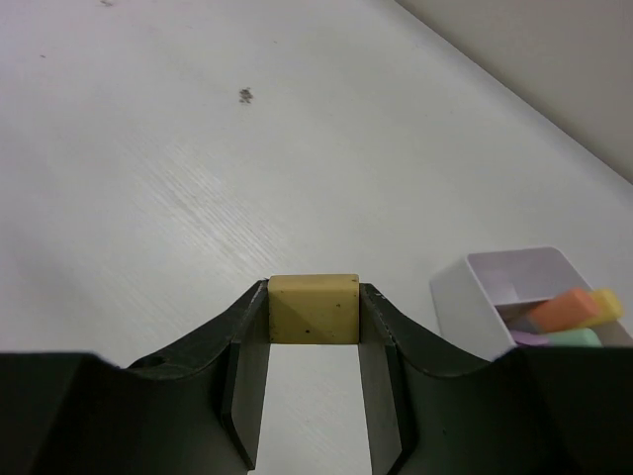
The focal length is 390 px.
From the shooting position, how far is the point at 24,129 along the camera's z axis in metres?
0.373

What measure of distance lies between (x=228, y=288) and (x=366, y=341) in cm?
25.7

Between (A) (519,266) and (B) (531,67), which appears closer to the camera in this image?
(A) (519,266)

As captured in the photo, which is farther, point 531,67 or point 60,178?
point 531,67

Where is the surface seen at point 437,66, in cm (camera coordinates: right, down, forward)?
(15.7, -21.3, 48.7)

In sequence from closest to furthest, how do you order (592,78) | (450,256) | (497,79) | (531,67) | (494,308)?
1. (494,308)
2. (450,256)
3. (592,78)
4. (531,67)
5. (497,79)

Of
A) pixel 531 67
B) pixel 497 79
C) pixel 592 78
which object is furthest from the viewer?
pixel 497 79

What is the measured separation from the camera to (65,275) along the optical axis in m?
0.333

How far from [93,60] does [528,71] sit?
50.1 cm

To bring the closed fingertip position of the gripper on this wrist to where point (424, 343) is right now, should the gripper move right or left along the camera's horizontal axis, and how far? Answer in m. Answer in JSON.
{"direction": "right", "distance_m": 0.024}

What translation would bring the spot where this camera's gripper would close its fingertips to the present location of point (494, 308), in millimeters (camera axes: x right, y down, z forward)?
(133, 33, 137)

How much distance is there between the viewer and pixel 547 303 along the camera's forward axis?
295 mm

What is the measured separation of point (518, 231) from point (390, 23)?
1.011 feet

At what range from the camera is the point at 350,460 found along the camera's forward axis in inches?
12.48

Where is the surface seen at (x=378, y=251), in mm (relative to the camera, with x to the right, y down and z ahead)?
(65, 16, 387)

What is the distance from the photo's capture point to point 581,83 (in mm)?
440

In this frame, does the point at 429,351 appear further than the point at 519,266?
No

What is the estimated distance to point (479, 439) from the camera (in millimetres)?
44

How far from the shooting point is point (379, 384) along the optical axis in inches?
3.53

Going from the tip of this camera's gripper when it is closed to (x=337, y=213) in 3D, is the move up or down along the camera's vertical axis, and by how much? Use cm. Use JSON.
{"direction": "up", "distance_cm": 4.4}

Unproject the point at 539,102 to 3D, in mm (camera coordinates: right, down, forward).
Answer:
(285, -168, 485)

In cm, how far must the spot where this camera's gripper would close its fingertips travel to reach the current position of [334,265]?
22.6

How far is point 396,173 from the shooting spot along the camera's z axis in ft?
1.383

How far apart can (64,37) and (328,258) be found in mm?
372

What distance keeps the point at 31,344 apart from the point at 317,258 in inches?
9.81

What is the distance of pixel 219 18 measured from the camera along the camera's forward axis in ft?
1.506

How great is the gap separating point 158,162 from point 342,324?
316 millimetres
